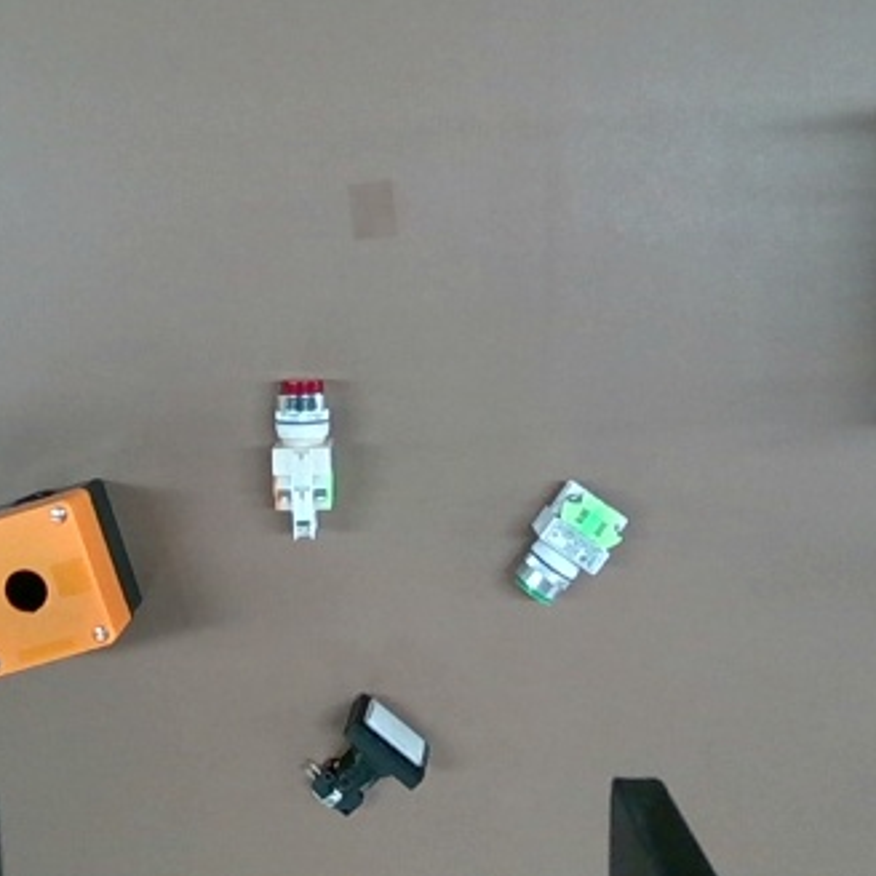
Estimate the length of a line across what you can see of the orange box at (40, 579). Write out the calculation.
True span: about 8.1 cm
Endpoints: (16, 503), (65, 656)
Span in pixels = sqrt((65 - 16)^2 + (656 - 503)^2) = 161 px
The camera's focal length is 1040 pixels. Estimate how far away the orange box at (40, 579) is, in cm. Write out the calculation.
Distance from the camera = focal length * true span / span in pixels = 1040 * 8.1 / 161 = 52.3 cm
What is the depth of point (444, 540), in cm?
57.8
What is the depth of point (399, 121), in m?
0.55
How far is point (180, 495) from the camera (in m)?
0.57
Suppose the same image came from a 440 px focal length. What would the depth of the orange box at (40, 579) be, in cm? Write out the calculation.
Distance from the camera = focal length * true span / span in pixels = 440 * 8.1 / 161 = 22.1 cm
